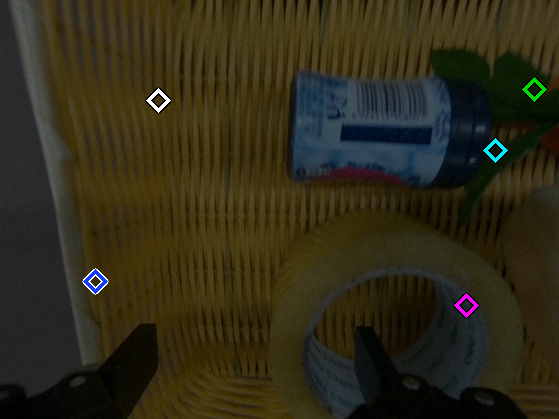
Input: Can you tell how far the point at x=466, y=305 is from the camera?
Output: 14.6 centimeters
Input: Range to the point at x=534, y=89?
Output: 13.5 centimeters
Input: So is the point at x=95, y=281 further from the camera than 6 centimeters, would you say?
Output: Yes
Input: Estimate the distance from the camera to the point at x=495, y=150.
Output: 16.0 centimeters
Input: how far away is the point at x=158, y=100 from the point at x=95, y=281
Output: 8.9 centimeters
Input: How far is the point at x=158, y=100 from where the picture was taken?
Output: 16.5 centimeters
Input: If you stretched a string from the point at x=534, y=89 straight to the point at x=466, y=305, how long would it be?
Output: 9.3 centimeters
